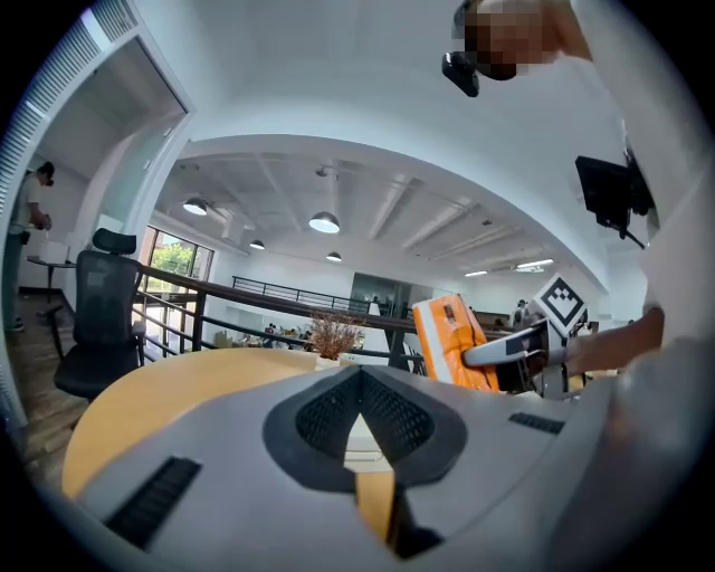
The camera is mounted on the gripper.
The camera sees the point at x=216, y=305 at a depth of 4.14 metres.
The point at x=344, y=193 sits 3.31 metres from the camera.
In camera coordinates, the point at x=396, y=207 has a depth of 3.55 metres.
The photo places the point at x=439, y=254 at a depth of 4.89 metres.
